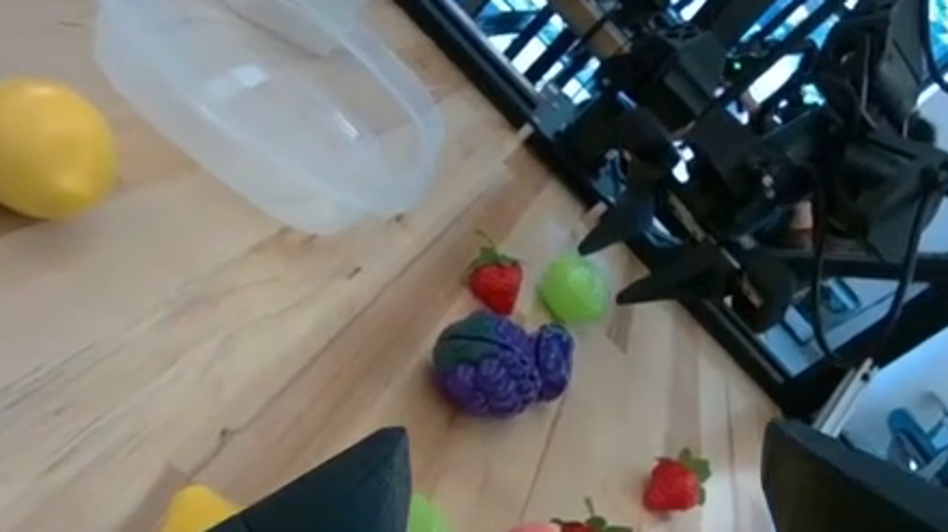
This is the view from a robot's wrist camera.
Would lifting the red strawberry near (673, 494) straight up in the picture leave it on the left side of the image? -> no
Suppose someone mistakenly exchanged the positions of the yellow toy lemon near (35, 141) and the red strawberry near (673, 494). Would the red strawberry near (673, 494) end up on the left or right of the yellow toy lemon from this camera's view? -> left
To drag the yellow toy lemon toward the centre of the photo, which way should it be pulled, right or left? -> right
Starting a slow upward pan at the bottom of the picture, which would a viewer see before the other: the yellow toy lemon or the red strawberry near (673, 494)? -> the red strawberry
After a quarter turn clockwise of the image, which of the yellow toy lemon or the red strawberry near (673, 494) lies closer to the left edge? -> the red strawberry
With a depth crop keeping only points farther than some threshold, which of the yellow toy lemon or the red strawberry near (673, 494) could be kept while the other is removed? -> the red strawberry
